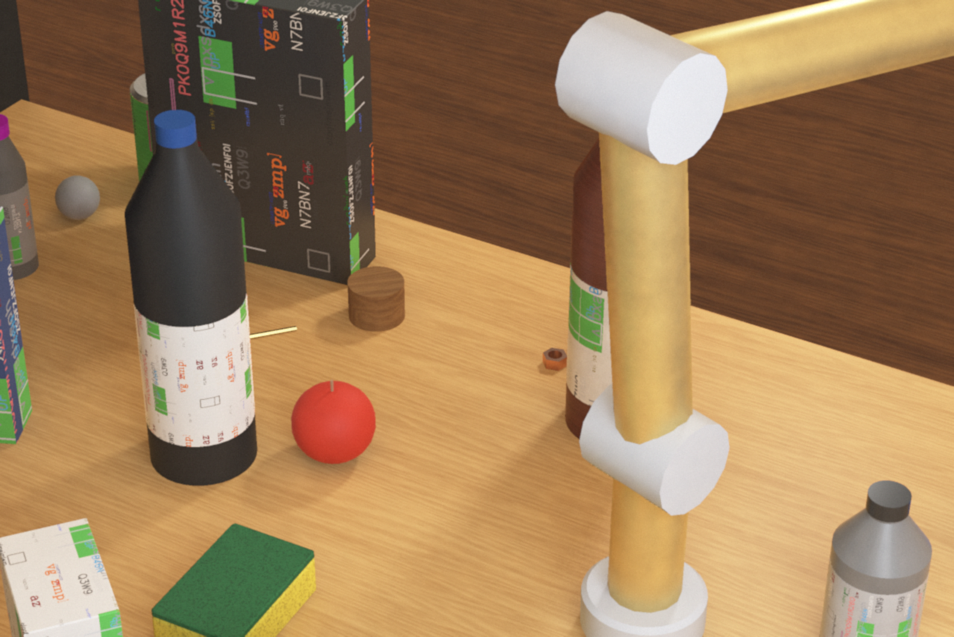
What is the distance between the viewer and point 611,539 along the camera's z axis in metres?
1.480

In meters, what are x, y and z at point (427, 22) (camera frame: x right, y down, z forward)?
(-0.106, -0.633, 4.396)

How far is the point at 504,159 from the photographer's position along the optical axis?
3910mm

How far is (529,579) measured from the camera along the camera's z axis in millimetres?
1570

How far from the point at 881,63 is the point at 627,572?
0.403 metres

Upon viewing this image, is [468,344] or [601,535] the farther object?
[468,344]

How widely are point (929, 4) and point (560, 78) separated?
277mm

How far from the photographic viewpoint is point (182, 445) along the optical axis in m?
1.639

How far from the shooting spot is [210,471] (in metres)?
1.654

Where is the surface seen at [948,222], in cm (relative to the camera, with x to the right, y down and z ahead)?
(85.3, -17.3, 372.6)

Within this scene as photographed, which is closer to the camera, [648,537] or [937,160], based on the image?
[648,537]

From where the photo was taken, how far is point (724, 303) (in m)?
3.503

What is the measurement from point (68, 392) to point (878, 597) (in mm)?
726

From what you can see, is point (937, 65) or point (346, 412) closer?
point (346, 412)

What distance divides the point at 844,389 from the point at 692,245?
189.5cm

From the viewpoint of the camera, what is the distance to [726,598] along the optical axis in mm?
1553

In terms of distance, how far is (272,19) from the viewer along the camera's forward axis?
1.780 meters

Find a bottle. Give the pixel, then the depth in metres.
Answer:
(191,312), 1.567 metres
